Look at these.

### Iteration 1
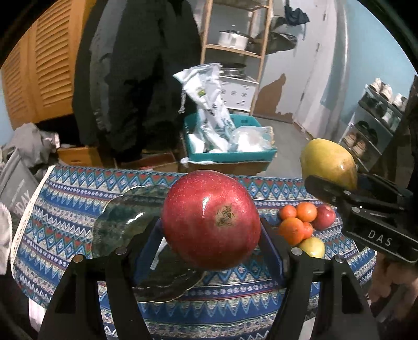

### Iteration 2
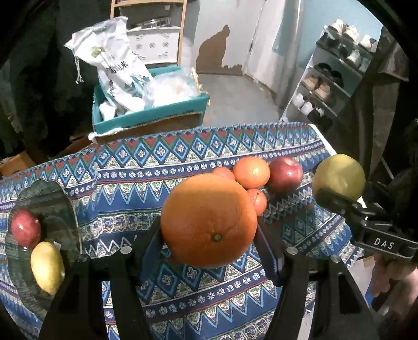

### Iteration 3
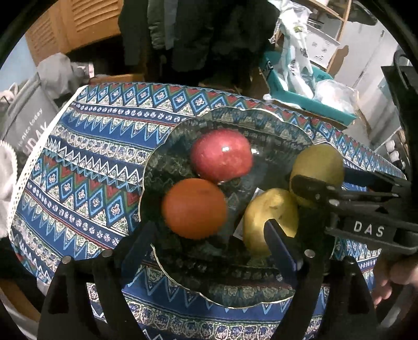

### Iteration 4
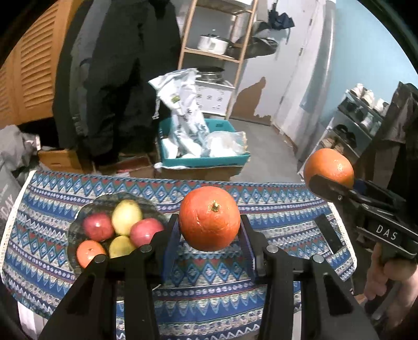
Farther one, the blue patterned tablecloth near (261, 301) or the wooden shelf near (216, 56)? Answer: the wooden shelf
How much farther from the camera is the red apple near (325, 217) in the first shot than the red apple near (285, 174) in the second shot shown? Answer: 3.3 inches
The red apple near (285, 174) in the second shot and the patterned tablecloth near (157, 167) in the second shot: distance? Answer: ~8.7 inches
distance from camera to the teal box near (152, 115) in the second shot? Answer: ~15.6 inches
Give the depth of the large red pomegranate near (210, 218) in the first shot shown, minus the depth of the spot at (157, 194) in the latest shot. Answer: -12.5 inches
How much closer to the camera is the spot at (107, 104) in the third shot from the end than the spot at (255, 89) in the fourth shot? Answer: 43.1 inches
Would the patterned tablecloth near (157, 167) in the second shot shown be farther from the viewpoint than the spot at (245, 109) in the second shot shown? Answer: no
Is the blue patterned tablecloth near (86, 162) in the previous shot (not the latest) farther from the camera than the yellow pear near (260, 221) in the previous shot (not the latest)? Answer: yes
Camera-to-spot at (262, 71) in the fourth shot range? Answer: ~53.0 inches
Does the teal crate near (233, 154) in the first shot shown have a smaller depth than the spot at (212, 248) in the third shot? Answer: no
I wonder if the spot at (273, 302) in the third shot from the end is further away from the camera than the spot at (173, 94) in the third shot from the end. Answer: no
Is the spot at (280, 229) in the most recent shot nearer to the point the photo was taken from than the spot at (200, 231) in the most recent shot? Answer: no
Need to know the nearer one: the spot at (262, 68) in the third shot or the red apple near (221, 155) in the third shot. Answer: the red apple near (221, 155) in the third shot
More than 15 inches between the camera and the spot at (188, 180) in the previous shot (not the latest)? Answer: no
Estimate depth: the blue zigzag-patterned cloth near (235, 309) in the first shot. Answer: ~8.1 inches
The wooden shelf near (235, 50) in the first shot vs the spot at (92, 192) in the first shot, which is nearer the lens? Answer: the spot at (92, 192) in the first shot
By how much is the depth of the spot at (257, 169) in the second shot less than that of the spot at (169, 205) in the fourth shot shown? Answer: 5.6 inches
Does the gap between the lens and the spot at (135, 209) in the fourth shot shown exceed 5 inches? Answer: yes
